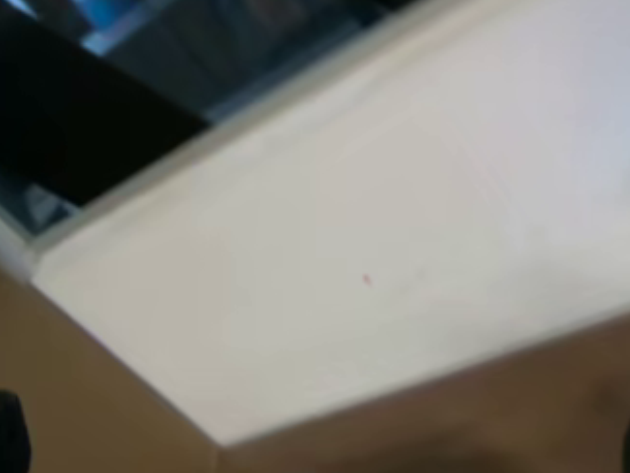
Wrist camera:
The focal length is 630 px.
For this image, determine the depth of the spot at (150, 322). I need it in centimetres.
The camera is 75.6 cm from the spot at (150, 322).
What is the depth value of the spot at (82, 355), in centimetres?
76.2 cm from the camera.
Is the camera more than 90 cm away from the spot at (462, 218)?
No.
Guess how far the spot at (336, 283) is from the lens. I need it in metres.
0.685 m, roughly.
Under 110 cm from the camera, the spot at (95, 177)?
Yes.
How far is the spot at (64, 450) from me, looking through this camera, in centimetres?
About 69.5 cm from the camera.
